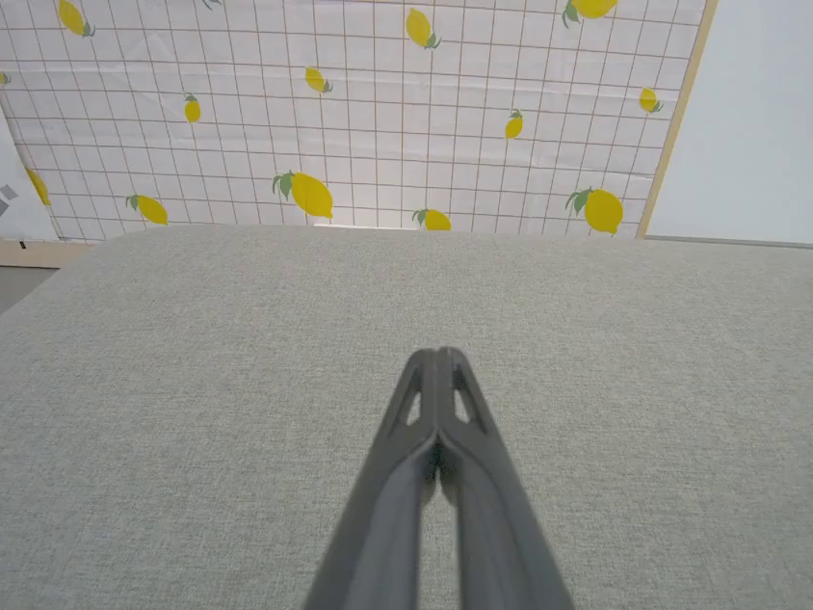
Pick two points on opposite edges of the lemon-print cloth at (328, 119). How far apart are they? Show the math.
Physical span ≈ 115.2 cm
Edge pixels: (8, 119), (670, 119)
Apparent span = 670 - 8 = 662 px
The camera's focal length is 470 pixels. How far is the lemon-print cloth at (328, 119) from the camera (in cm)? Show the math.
Depth = focal length · physical span / apparent span = 470 · 115.2 / 662 = 81.8 cm
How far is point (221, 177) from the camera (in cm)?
86.8
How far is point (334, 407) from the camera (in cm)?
24.6
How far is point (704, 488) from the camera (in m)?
0.215
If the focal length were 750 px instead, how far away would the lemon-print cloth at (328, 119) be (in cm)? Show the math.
Depth = focal length · physical span / apparent span = 750 · 115.2 / 662 = 130.5 cm
